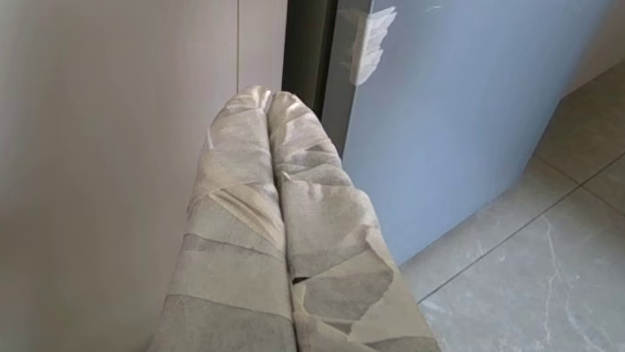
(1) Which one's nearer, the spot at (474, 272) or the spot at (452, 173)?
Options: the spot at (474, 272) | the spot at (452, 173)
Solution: the spot at (452, 173)
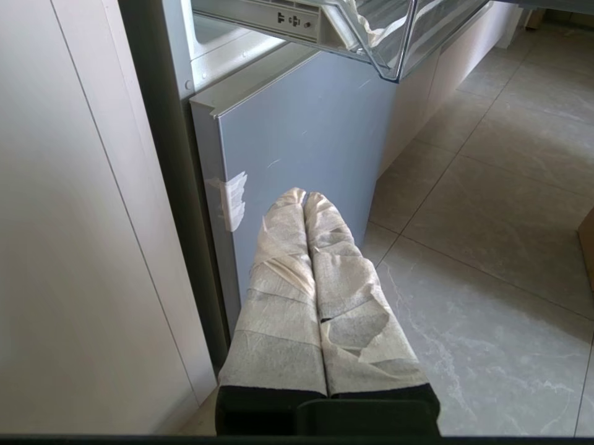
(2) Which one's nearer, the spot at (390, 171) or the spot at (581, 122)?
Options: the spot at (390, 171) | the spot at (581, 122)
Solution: the spot at (390, 171)
